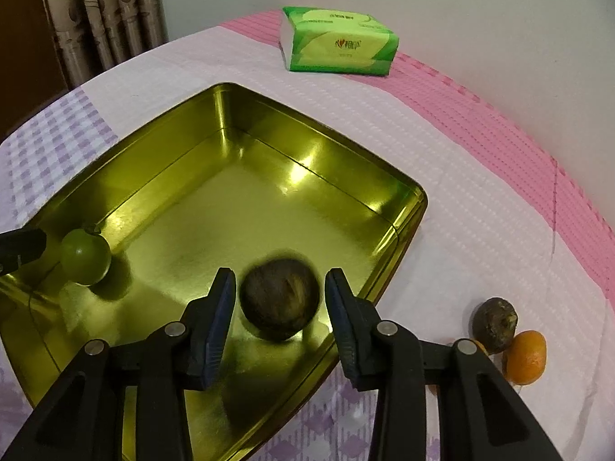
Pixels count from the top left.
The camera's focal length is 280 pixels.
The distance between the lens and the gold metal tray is 18.4 cm.
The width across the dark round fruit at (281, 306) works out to 3.3 cm.
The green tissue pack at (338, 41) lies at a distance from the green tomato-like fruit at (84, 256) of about 31.5 cm.
